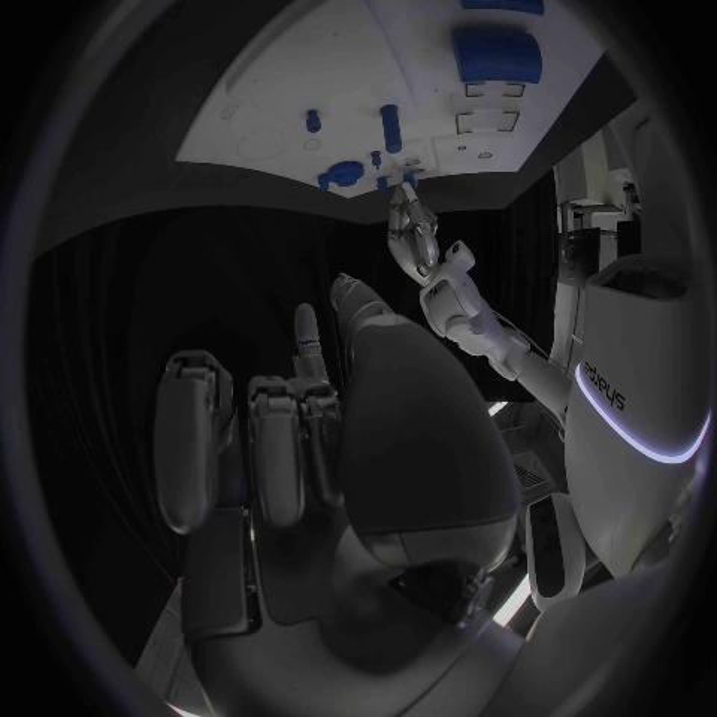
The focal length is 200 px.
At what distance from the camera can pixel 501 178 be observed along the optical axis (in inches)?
11.91

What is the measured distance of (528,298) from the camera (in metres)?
1.102

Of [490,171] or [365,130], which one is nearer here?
[365,130]

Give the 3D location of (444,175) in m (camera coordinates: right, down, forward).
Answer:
(0.190, -0.305, 0.332)

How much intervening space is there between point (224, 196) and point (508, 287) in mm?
1583

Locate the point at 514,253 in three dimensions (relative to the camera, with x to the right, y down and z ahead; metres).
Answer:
(1.122, -0.580, 1.068)

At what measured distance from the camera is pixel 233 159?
0.584ft

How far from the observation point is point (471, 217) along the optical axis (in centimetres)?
105.2

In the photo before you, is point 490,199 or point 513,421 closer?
point 490,199

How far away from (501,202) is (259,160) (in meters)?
0.691

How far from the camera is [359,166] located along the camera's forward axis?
27.3 cm

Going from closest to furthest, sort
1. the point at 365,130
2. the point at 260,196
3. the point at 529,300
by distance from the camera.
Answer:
the point at 365,130
the point at 260,196
the point at 529,300

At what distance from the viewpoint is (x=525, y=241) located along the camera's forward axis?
1.020 m

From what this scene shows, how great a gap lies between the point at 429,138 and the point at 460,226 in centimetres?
111.2

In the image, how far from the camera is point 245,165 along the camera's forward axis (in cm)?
20.0

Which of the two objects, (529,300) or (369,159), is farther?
(529,300)

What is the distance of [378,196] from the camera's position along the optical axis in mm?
472

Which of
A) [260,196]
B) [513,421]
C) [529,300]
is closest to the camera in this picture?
[260,196]

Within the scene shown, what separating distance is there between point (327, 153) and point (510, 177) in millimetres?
381

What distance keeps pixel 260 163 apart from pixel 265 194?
132 mm

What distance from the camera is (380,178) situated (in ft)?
1.118

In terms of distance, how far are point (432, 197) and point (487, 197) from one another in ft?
0.575

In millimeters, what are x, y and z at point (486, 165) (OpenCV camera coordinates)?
(235, -273, 248)
